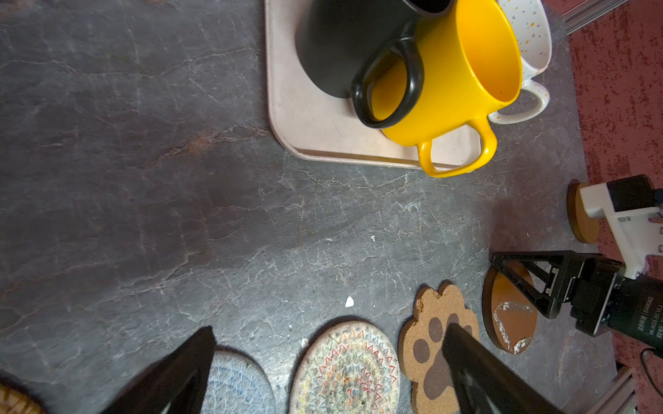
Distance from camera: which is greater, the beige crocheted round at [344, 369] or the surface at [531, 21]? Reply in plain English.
Of the beige crocheted round at [344, 369] and the surface at [531, 21], the one with the larger depth is the surface at [531, 21].

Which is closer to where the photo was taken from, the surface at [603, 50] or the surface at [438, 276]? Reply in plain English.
Measured from the camera, the closer of the surface at [603, 50] and the surface at [438, 276] is the surface at [438, 276].

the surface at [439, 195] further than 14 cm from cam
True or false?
True

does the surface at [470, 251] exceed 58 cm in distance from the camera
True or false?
False

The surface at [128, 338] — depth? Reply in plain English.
The distance between the lens and the surface at [128, 338] is 13.9 cm.

